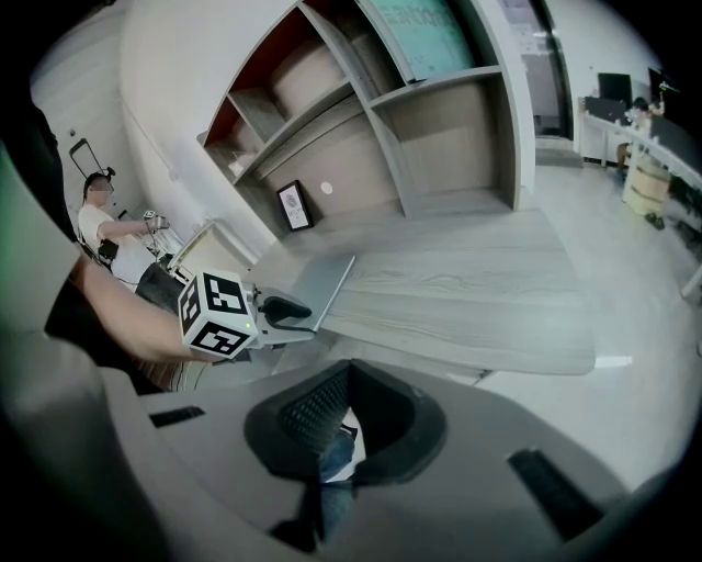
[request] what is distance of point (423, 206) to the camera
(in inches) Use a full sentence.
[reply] Point (423, 206) lies at roughly 16.1in from the camera.
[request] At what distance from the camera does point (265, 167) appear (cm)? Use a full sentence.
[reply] Point (265, 167) sits 56.8cm from the camera.
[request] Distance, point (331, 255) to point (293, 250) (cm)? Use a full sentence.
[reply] The direct distance between point (331, 255) and point (293, 250) works out to 23.6cm.
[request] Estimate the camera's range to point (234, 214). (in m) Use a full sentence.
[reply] The estimated depth of point (234, 214) from the camera is 0.991m.
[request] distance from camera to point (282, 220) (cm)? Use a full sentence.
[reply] The depth of point (282, 220) is 75.4cm.
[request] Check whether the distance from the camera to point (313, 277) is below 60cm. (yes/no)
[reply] Yes
